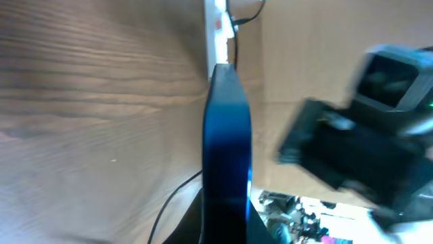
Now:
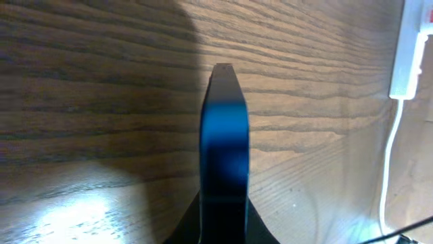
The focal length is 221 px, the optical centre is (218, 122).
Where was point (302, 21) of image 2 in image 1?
[84, 23]
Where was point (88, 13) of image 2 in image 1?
out of view
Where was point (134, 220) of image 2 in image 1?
out of view
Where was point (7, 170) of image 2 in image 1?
out of view
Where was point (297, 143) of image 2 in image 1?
[102, 112]
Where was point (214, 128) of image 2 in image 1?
moved
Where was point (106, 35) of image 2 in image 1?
out of view
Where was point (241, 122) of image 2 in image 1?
moved
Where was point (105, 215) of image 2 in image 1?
out of view
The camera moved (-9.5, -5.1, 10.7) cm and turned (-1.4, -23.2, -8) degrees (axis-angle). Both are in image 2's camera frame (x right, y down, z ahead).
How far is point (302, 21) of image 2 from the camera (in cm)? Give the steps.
In image 1: (84, 23)
Lens distortion: small
Corrected for the turn = (84, 23) rotated by (1.4, 23.2, 8) degrees = (199, 20)
Parallax in x = 199 − 302 = -103 px
Pixels from centre = 199 − 218 = -19 px
Depth = (focal length × move right − pixels from centre × move ahead) / parallax = (221 × (-9.5) − (-19) × 10.7) / (-103) = (-2099.5 − (-203.3)) / (-103) = -1896.2 / (-103) = 18.4 cm
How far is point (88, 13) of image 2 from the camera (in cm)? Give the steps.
In image 1: out of view, so can't triangulate
Depth ≈ 8.4 cm
